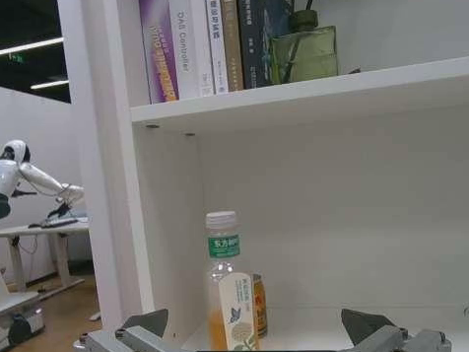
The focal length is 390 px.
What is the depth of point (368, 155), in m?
0.64
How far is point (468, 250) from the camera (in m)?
0.62
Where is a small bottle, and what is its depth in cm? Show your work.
Pixel: (229, 282)
Endpoints: (206, 283), (252, 279)
Apparent span = √((252 − 206)² + (283 − 279)²) = 46 px
Actual span ≈ 5.8 cm
Distance = focal length × actual span ÷ apparent span = 390 × 5.8 ÷ 46 = 49.2 cm
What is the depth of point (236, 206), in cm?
71.3
